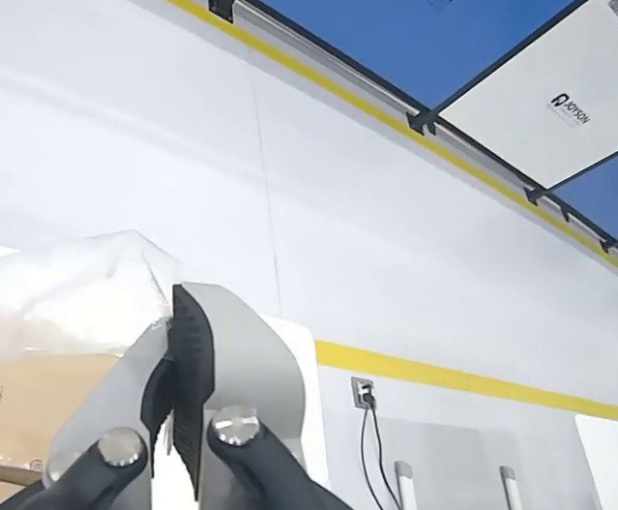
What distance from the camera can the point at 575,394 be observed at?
3.05 m

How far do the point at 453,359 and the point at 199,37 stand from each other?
1840 millimetres

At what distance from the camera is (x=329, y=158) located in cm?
234.2

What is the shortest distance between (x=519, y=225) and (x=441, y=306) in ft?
5.02

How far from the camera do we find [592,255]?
4.51 meters

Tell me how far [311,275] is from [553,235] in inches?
112.19

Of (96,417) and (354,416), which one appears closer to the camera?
(96,417)

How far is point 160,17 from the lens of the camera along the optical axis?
1.96m

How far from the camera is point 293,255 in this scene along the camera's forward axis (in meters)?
1.83

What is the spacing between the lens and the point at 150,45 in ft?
6.03

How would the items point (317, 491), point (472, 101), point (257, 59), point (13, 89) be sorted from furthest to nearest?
point (472, 101) → point (257, 59) → point (13, 89) → point (317, 491)

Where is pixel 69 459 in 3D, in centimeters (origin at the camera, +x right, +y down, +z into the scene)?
(-4.2, 3.7, 7.3)

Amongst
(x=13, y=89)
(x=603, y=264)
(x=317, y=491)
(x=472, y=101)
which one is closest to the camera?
(x=317, y=491)

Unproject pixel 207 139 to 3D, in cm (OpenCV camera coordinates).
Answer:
(-39.4, -41.5, 180.1)

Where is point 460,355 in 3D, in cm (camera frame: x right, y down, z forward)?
(68.2, 50.2, 233.9)

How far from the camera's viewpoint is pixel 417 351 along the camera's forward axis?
2.11 meters

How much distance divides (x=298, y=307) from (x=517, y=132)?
2.47 m

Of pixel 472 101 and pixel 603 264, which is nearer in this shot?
pixel 472 101

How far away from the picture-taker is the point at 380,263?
87.58 inches

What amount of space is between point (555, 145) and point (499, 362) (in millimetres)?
1830

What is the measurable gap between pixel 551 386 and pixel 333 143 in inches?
71.35

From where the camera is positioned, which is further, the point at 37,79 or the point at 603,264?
the point at 603,264

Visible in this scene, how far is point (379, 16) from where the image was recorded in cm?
258.7
